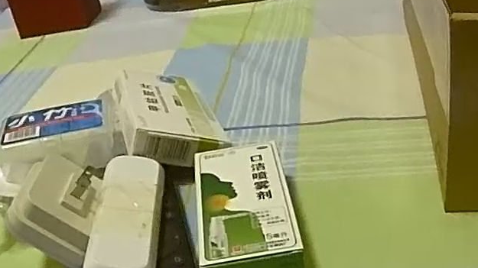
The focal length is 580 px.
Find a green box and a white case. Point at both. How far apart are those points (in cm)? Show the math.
Green box: pixel (251, 226), depth ≈ 31.6 cm
White case: pixel (125, 234), depth ≈ 32.8 cm
Difference in the image plane ≈ 7.2 cm
Depth difference = 32.8 - 31.6 = 1.2 cm
Distance = √(difference in the image plane² + depth difference²) = √(7.2² + 1.2²) = 7.3 cm
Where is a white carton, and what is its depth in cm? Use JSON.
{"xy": [167, 119], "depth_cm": 40.9}
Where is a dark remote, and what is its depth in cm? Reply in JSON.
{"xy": [174, 256], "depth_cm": 33.4}
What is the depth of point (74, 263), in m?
0.348
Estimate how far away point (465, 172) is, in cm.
31.7
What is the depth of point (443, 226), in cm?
33.1
